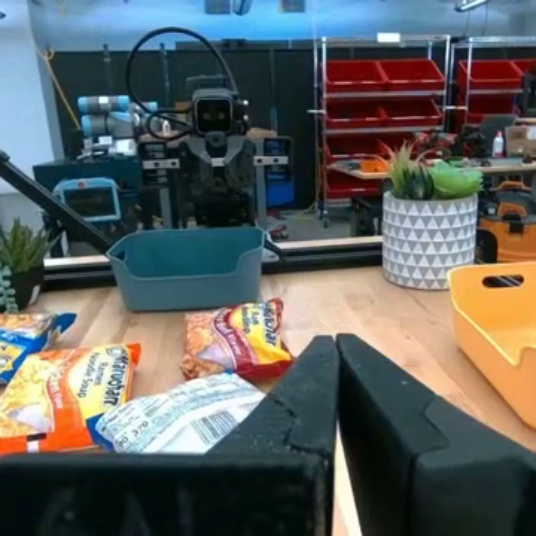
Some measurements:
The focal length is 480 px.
Could you estimate how far the packet located at (69, 384) is from the fingertips of the gripper? Use mm. Reply in plain English. -> The gap is 355 mm.
